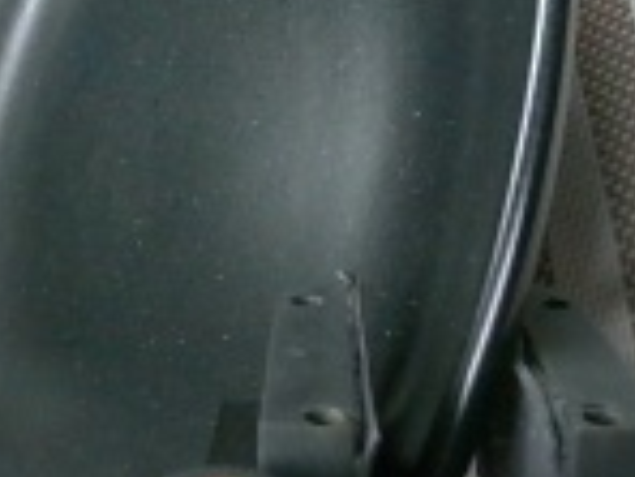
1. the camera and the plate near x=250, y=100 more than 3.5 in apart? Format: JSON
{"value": true}
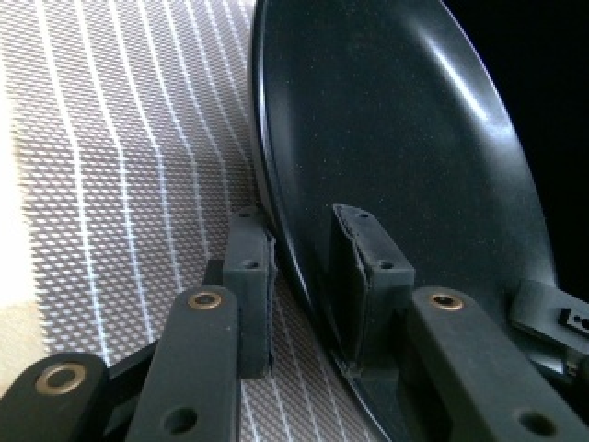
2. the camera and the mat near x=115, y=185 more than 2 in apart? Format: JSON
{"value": true}
